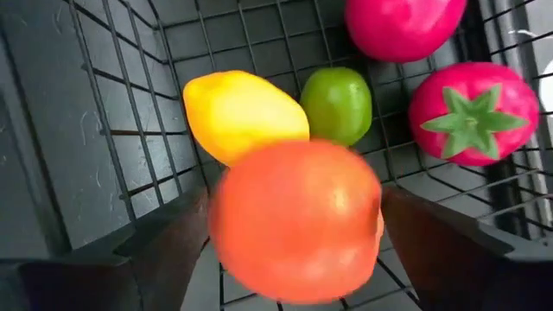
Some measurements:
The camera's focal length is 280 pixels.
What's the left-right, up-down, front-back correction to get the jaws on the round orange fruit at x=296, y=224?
left 0.1 inches, down 0.2 inches, back 0.3 inches
